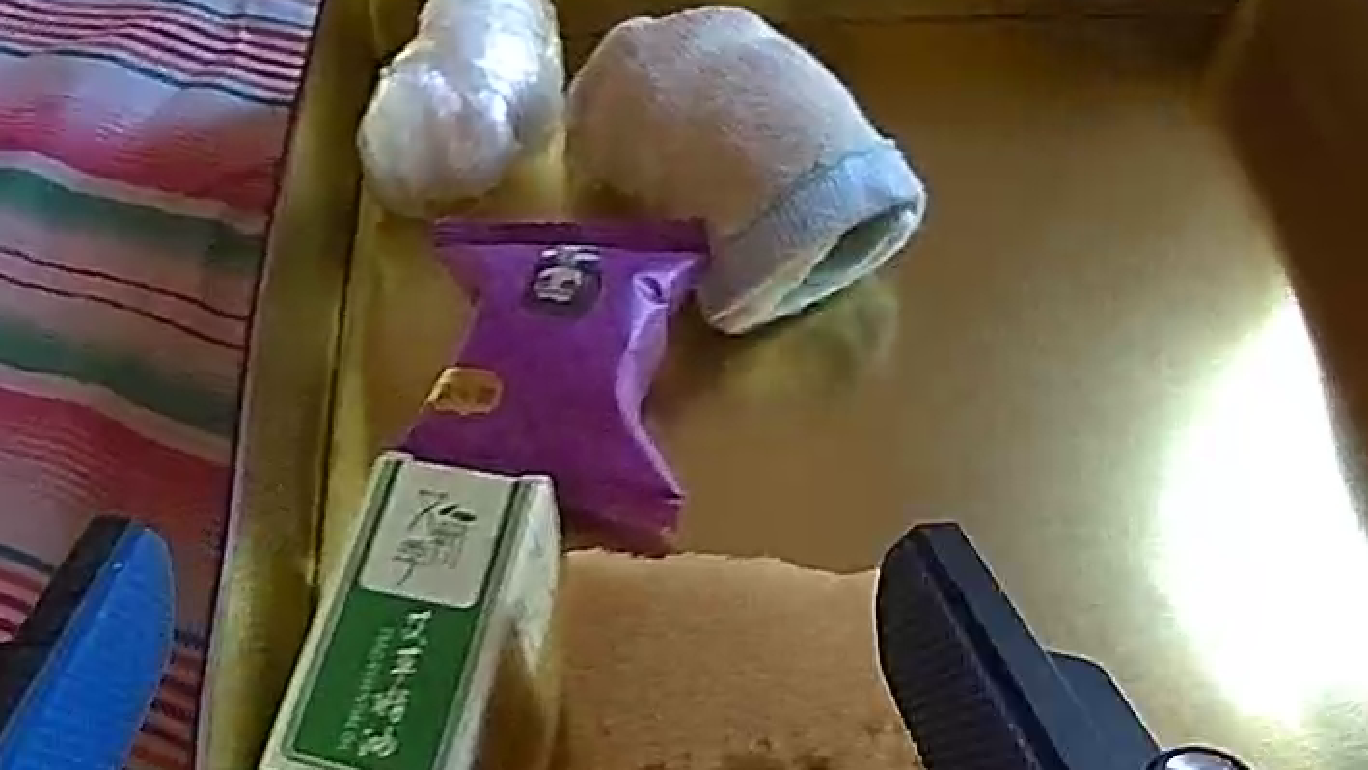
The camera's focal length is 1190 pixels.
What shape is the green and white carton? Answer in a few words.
a long rectangular box
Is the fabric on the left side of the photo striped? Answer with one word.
Yes
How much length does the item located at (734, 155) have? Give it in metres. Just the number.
0.077
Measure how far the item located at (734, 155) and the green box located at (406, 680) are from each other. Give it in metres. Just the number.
0.125
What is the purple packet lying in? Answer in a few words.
a gold-coloured box or tray
